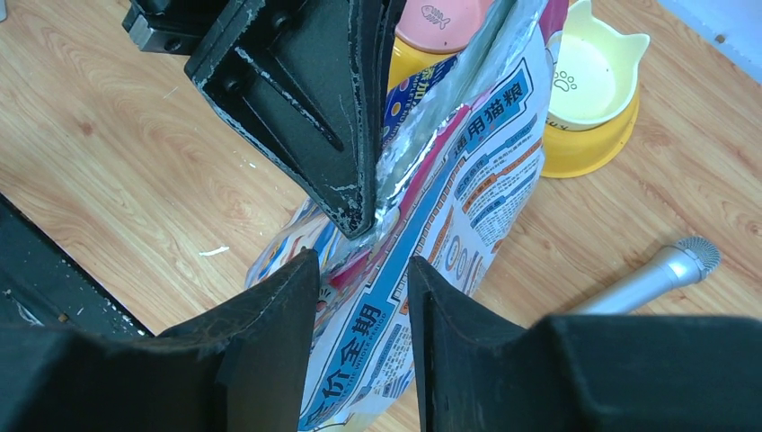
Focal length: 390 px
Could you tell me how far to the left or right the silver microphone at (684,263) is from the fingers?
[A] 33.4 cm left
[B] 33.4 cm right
[B]
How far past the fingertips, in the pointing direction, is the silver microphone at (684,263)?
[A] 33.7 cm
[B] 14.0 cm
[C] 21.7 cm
[B]
